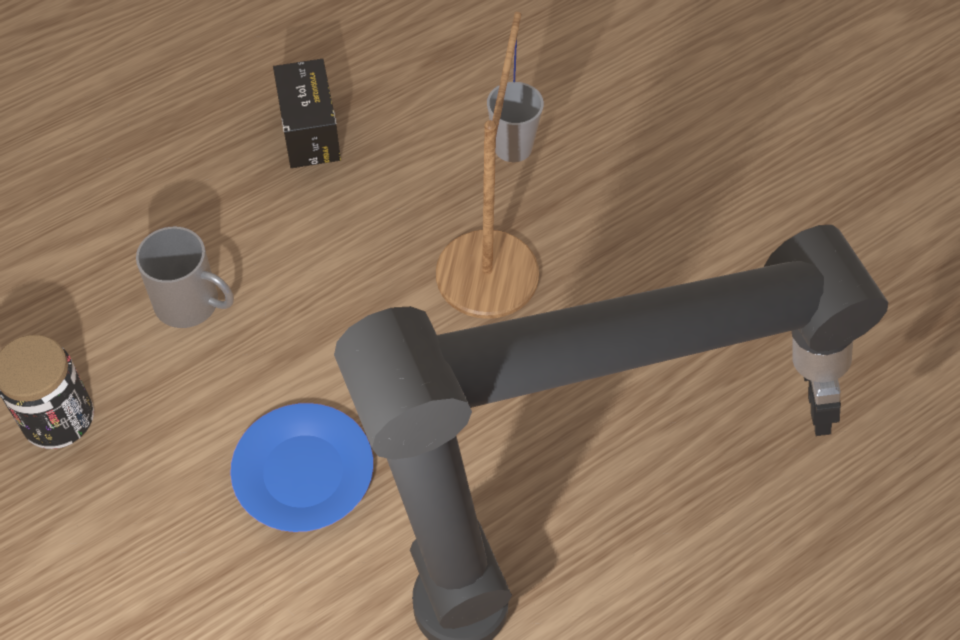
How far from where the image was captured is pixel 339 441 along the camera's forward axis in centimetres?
161.4

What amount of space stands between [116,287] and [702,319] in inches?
34.64

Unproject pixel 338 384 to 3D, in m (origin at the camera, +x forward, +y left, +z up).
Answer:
(1.664, 0.174, -0.079)

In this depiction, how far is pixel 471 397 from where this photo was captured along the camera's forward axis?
3.449 feet

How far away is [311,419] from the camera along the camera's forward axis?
1.625 m

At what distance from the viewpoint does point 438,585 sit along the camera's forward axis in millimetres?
1391

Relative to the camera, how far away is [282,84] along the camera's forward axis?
5.966 ft

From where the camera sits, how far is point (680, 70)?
194.2 centimetres

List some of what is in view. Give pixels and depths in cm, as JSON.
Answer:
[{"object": "plate", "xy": [301, 467], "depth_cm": 160.0}, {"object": "cup", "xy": [516, 111], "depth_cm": 170.7}]

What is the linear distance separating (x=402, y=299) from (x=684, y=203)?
40.4cm

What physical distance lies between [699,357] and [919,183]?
0.424 meters

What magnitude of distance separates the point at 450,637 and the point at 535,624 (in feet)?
0.340

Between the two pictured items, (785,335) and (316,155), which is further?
(316,155)

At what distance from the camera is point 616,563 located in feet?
5.062

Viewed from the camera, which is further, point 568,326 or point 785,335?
point 785,335

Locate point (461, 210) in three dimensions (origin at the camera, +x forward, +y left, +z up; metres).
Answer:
(1.807, 0.025, 0.146)

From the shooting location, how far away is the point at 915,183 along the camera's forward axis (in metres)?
1.836

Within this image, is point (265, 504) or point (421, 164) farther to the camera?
point (421, 164)
